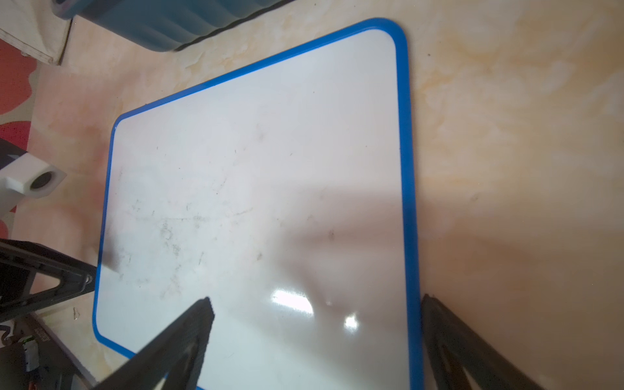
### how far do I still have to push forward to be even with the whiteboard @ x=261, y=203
7 centimeters forward.

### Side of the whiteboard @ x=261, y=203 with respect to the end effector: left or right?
Looks like left.

